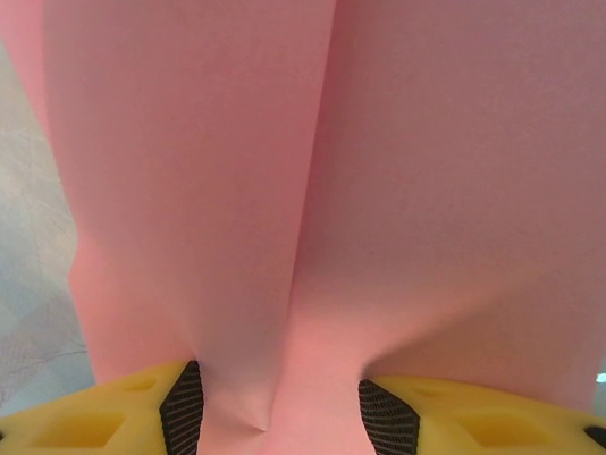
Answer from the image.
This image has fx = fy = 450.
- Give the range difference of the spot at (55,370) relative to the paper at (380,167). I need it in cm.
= 5.6
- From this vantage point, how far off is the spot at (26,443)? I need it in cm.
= 6.0
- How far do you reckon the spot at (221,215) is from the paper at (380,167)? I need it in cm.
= 2.6
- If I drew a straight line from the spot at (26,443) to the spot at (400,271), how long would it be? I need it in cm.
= 5.8
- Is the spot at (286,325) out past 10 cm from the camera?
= no
